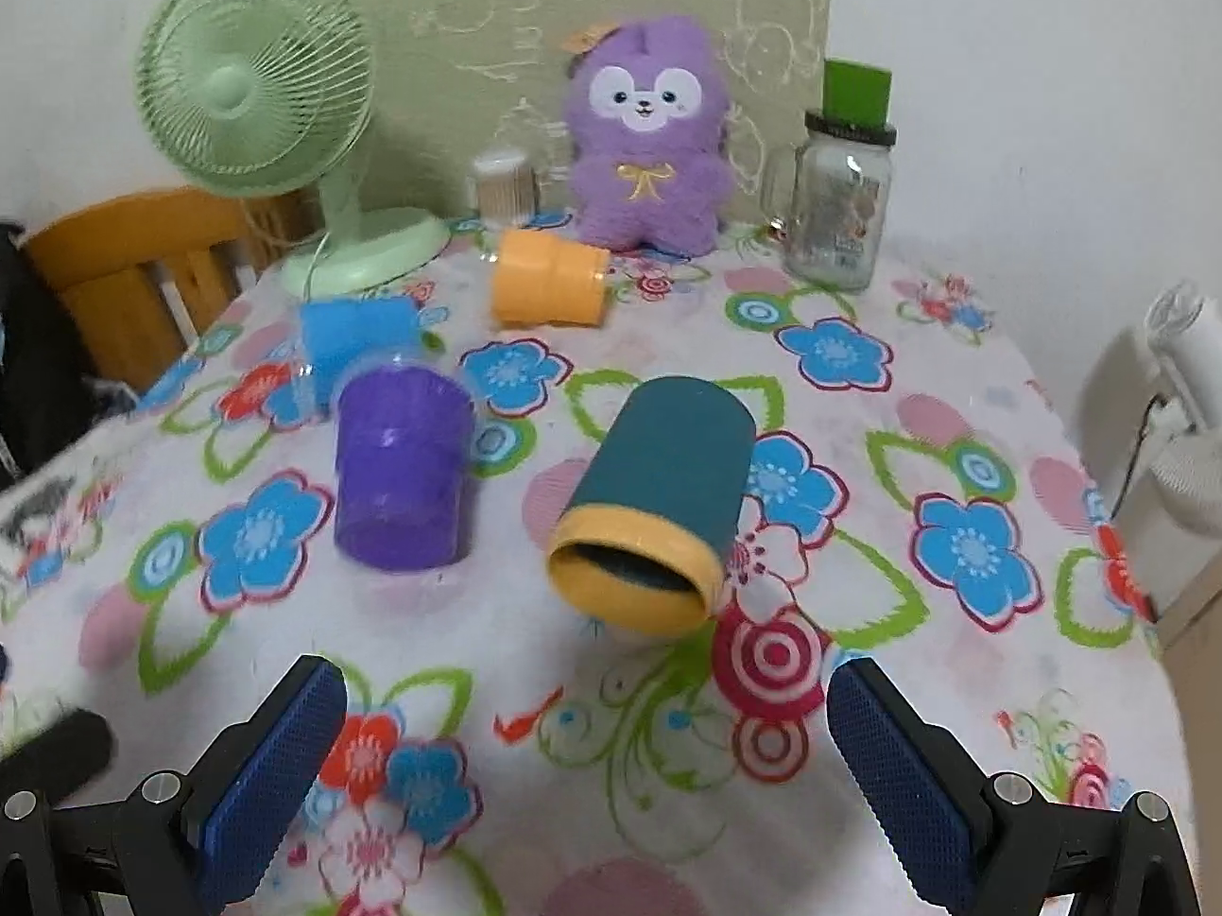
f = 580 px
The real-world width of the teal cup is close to six centimetres.
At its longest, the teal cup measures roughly eleven centimetres.
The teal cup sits twenty centimetres from the camera.
